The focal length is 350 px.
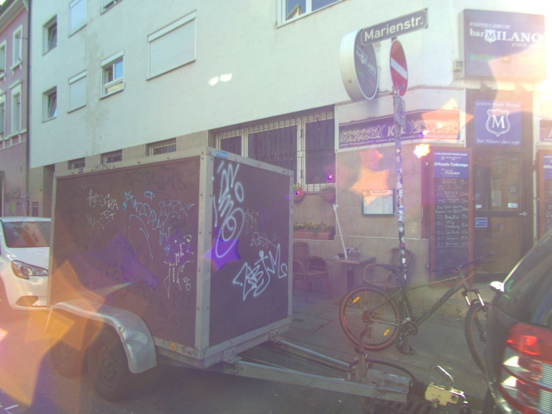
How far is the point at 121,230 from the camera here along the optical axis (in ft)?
9.79

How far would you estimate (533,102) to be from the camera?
560 centimetres

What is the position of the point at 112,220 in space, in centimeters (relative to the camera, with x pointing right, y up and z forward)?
(-157, -13, 322)

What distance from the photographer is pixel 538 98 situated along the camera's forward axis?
5.67m

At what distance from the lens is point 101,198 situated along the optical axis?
10.7 feet

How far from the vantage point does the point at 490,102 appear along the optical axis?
5542mm

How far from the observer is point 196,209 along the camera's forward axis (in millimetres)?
2602

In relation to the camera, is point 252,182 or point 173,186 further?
point 252,182

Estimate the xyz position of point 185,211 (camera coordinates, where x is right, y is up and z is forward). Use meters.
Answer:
(-0.71, -0.03, 2.64)

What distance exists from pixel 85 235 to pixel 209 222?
166 centimetres

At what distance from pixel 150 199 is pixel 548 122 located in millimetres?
6153

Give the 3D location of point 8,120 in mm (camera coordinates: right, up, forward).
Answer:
(-13277, 4157, 16374)

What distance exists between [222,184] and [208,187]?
159mm

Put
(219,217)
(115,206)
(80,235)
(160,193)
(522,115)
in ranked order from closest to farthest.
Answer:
(219,217)
(160,193)
(115,206)
(80,235)
(522,115)

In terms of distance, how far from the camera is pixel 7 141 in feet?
53.7

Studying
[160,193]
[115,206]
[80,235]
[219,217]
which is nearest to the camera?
[219,217]

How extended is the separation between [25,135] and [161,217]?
16.3m

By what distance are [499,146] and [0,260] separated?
25.1ft

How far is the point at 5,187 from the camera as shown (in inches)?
639

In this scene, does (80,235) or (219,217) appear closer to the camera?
(219,217)

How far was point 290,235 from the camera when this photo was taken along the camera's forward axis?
3518 mm

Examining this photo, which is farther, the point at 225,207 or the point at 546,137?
the point at 546,137

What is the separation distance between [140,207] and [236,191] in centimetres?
87
